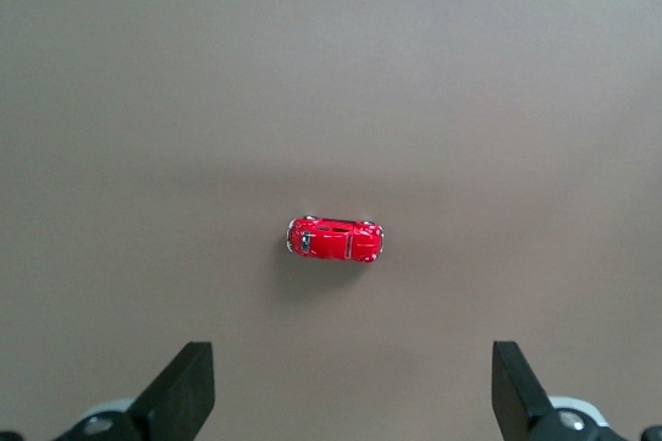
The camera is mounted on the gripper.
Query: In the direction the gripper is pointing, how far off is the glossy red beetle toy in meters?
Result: 0.368
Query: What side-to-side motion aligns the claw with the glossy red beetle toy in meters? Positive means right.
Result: -0.067
